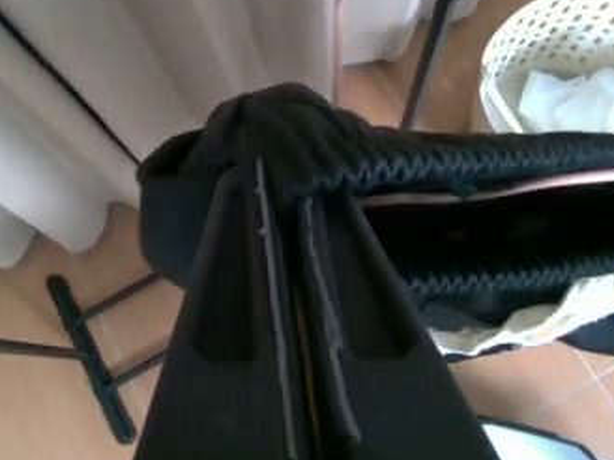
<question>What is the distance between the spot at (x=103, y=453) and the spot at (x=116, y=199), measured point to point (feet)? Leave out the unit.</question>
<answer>1.7</answer>
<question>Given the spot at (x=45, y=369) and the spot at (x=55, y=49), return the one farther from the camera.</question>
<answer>spot at (x=45, y=369)</answer>
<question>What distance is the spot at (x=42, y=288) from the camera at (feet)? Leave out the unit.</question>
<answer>4.2</answer>
